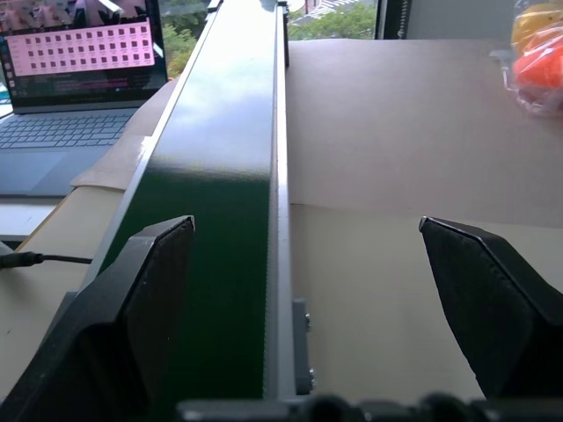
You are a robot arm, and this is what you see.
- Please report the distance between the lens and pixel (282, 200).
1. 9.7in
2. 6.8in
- 2
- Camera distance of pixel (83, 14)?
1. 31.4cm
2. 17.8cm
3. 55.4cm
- 3
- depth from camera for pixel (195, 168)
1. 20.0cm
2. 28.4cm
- 1
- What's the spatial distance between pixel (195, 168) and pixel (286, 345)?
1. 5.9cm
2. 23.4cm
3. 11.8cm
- 3
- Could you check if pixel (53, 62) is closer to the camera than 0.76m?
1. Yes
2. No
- 1
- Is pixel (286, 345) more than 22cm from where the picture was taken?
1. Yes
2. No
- 2
